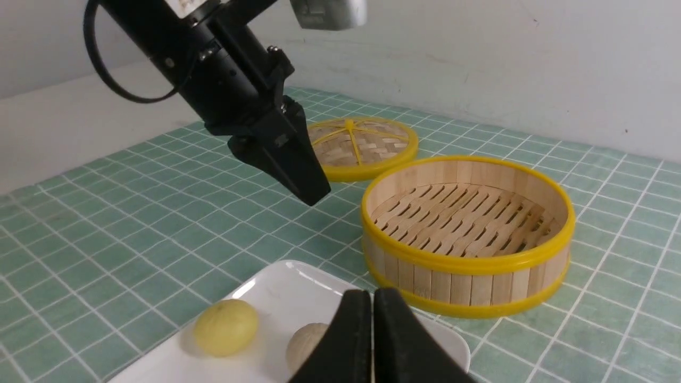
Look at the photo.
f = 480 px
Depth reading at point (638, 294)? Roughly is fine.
0.47 m.

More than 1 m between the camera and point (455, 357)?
No

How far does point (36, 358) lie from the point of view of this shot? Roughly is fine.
Its depth is about 0.47 m.

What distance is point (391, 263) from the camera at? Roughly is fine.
Maybe 0.48 m.

